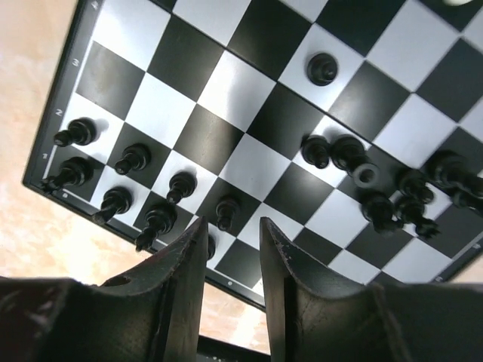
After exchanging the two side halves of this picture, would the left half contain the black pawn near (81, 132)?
no

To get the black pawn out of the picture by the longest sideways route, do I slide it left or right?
right

